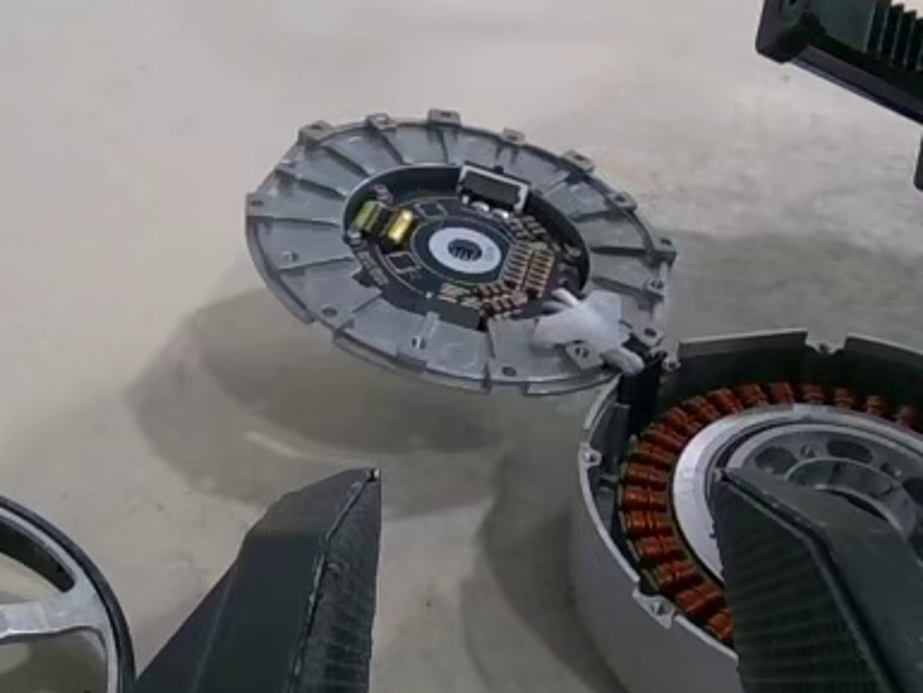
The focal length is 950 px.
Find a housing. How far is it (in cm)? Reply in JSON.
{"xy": [653, 651], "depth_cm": 13.8}
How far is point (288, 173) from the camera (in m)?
0.19
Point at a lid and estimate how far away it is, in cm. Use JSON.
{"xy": [454, 252], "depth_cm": 19.1}
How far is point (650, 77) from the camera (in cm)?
37.7
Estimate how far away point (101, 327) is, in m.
0.23
